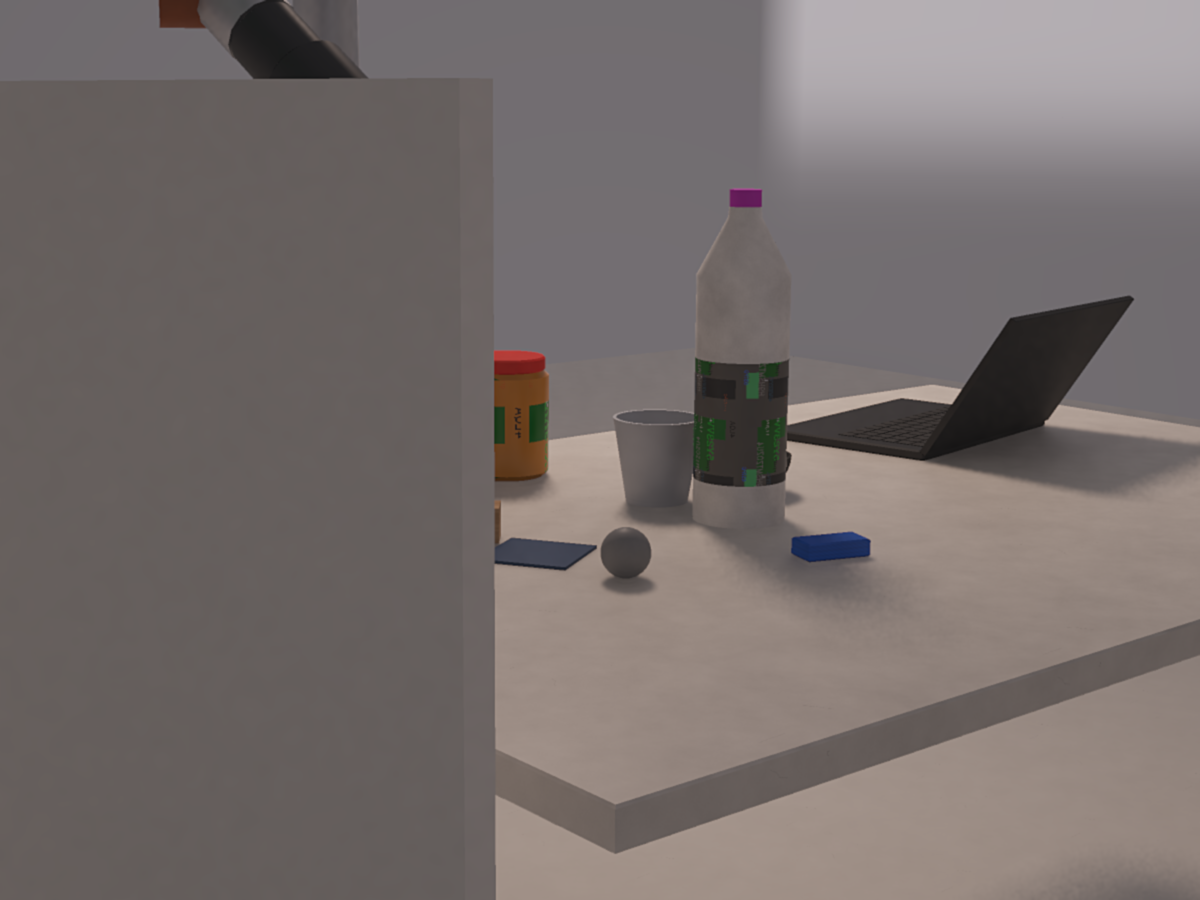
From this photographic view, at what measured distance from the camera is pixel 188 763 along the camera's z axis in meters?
1.176

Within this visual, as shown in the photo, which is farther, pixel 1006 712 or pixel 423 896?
pixel 1006 712

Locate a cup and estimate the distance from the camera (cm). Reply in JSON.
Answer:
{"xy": [655, 456], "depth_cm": 174.0}

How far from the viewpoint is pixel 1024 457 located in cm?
201.9

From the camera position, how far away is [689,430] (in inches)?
68.61

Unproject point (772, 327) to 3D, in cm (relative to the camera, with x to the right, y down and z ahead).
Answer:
(15.8, -11.2, 164.4)

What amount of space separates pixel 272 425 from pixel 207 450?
0.085 meters

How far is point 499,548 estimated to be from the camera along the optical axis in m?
1.580

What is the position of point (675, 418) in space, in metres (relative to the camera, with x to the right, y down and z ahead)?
(0.076, -0.032, 1.808)

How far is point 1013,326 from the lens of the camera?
74.79 inches

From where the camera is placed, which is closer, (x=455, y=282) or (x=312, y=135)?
(x=455, y=282)

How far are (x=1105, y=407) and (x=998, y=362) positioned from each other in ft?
15.523

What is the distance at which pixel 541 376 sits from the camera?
6.122 ft

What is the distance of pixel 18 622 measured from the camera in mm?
1377

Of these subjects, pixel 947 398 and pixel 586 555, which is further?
pixel 947 398

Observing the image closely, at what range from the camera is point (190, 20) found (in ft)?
4.376

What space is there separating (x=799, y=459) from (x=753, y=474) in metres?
0.344

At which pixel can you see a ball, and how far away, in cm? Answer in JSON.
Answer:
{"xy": [625, 552], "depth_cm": 147.3}

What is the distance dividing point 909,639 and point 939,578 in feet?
0.599
